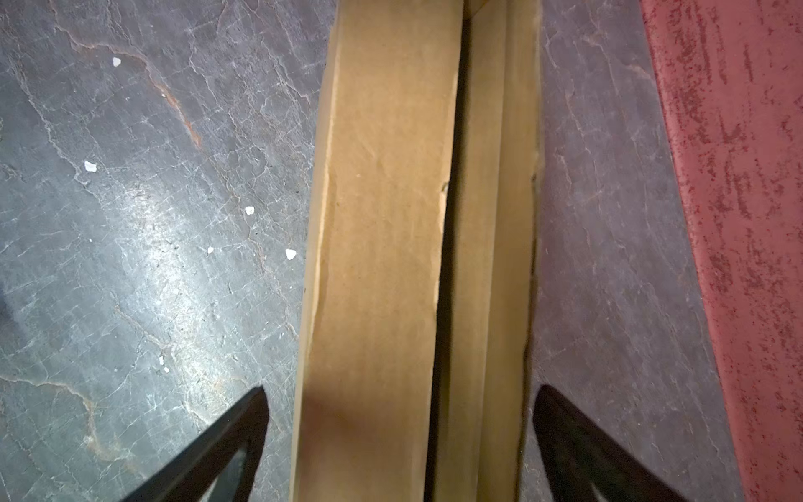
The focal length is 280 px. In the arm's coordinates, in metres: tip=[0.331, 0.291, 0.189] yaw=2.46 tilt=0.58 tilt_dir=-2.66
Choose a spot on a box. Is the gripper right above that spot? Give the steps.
Box: at (383, 260)
Going straight down, the gripper lands at: (389, 388)
Gap right in the picture ≈ -0.002 m
Gap up in the picture ≈ 0.046 m
Picture right, in the arm's axes = (cos(yaw), sin(yaw)) = (cos(2.46), sin(2.46)) = (-0.777, 0.630)
Picture up, in the arm's axes = (-sin(yaw), cos(yaw)) = (-0.630, -0.777)
Move = gap right × picture right + gap up × picture up = -0.002 × (-0.777, 0.630) + 0.046 × (-0.630, -0.777) = (-0.027, -0.037) m
Goal = tip + move = (0.331, 0.291) + (-0.027, -0.037) = (0.304, 0.254) m
Distance to move = √((-0.027)² + (-0.037)²) = 0.046 m
Lined up (within 0.02 m)? 0.046 ≥ 0.02, so no
